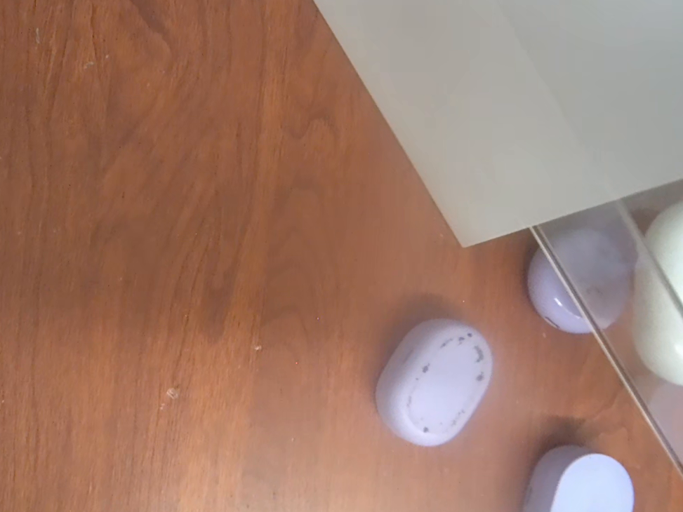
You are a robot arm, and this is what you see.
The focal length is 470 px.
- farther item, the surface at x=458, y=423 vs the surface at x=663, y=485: surface at x=663, y=485
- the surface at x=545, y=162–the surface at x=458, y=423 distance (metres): 0.110
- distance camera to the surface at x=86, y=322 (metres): 0.206
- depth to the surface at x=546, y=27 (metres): 0.149
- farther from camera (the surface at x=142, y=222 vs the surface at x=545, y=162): surface at x=142, y=222
